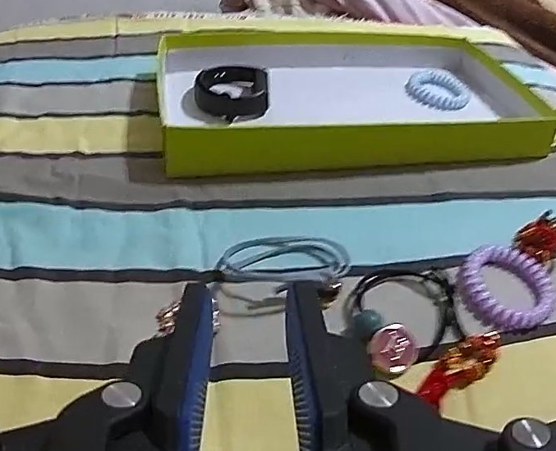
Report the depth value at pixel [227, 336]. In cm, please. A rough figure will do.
21 centimeters
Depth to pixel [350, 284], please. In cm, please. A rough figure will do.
24 centimeters
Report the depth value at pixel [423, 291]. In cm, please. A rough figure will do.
24 centimeters
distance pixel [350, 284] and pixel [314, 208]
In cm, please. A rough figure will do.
6 centimeters
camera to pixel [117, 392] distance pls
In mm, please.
77 millimeters
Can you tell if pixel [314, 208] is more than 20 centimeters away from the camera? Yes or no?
yes
